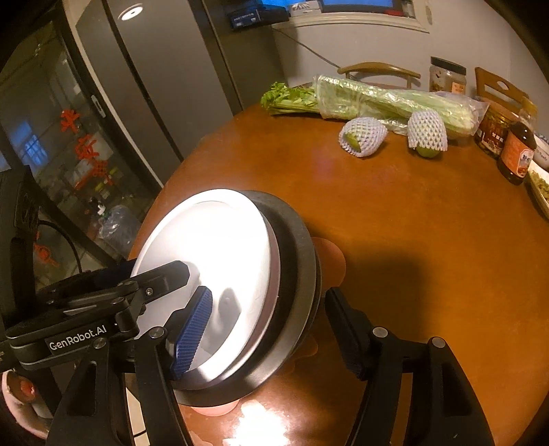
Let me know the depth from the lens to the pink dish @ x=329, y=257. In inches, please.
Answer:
about 7.2 in
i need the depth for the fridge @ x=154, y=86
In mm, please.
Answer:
about 711 mm
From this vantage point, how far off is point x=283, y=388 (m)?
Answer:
about 0.127 m
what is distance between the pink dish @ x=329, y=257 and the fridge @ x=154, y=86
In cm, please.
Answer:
about 108.4 cm
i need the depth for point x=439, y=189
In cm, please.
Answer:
about 19.4 cm
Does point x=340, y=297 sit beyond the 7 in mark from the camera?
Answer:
no
